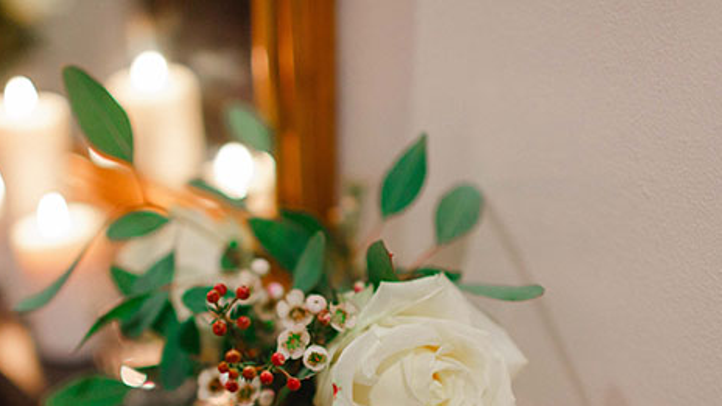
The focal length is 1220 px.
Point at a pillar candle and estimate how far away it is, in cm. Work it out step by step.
Position in the image: (24, 142)
Endpoints: (16, 77), (33, 210)
Size in pixels = √((33 − 16)² + (210 − 77)²) = 134 px
Real size ≈ 8.3 cm
Distance from the camera = focal length × real size ÷ size in pixels = 1220 × 8.3 ÷ 134 = 75.6 cm
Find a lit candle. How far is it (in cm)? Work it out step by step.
Position in the image: (50, 262)
Endpoints: (56, 193), (66, 360)
Size in pixels = √((66 − 56)² + (360 − 193)²) = 167 px
Real size ≈ 9.4 cm
Distance from the camera = focal length × real size ÷ size in pixels = 1220 × 9.4 ÷ 167 = 68.7 cm
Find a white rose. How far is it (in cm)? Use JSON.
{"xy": [424, 397], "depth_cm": 41.0}
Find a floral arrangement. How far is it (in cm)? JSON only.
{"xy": [307, 347], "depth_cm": 42.5}
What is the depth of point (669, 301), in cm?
43.5
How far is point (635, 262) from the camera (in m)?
0.442
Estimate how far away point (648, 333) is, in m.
0.445
